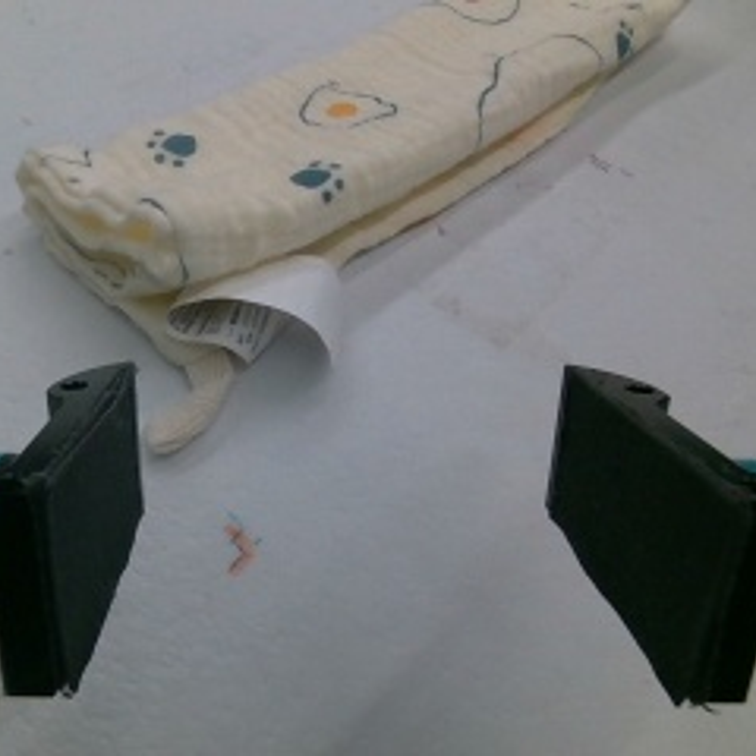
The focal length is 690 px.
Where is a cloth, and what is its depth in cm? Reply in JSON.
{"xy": [341, 149], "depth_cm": 19.3}
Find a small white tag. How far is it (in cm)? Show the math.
Position in the image: (231, 313)
Endpoints: (170, 316), (340, 303)
Size in pixels = √((340 − 170)² + (316 − 303)²) = 170 px
True size ≈ 4.3 cm
Depth = focal length × true size ÷ size in pixels = 690 × 4.3 ÷ 170 = 17.5 cm
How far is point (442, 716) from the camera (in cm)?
13.0
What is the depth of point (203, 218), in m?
0.155
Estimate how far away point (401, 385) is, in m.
0.177
